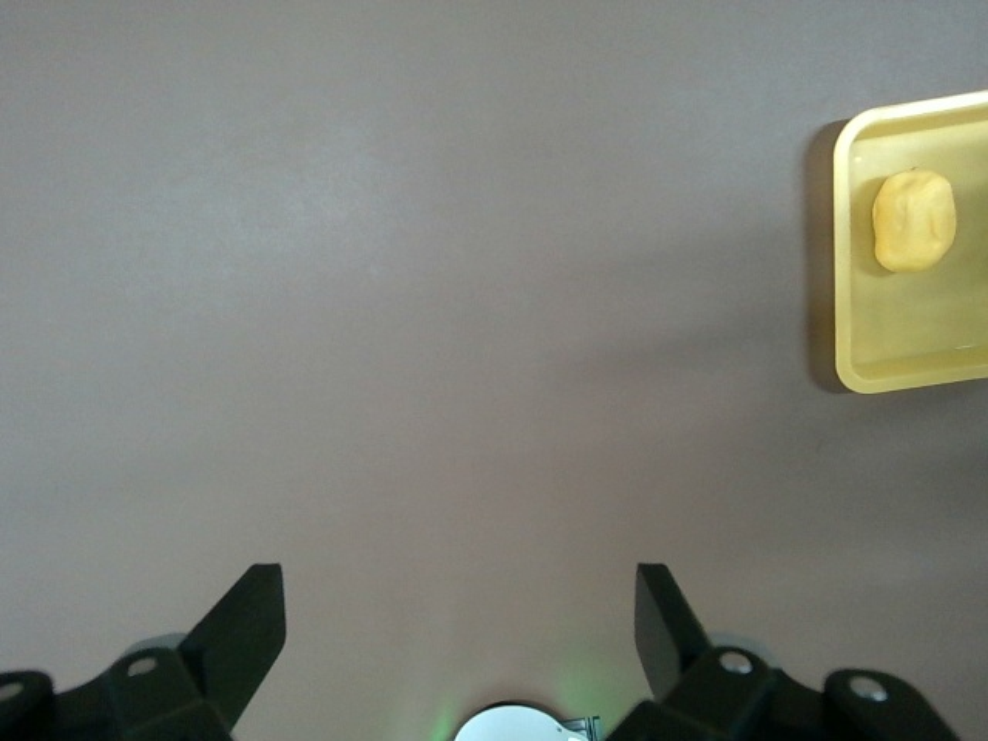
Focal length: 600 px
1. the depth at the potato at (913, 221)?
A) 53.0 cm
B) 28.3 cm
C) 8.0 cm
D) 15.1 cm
A) 53.0 cm
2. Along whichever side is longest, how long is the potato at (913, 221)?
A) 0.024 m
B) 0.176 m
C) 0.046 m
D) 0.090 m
D) 0.090 m
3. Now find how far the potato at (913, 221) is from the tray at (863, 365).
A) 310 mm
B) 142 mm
B) 142 mm
